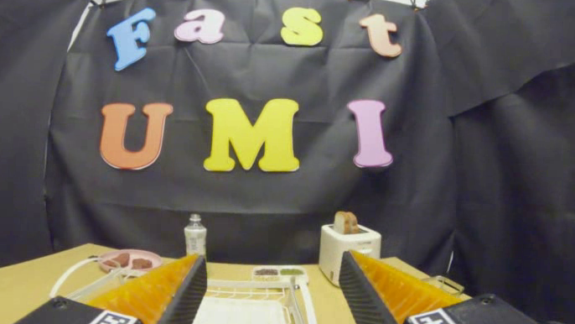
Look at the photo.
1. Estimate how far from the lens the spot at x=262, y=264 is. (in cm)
It's 93.1 centimeters away.
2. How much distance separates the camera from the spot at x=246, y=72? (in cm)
Close to 100.0 centimeters.
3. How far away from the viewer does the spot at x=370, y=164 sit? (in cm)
Looks like 102.1 centimeters.
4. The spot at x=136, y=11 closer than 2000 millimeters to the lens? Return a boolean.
true
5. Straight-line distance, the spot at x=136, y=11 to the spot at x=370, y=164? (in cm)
~138.2 centimeters
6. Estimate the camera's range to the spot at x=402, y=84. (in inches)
41.2 inches or so.
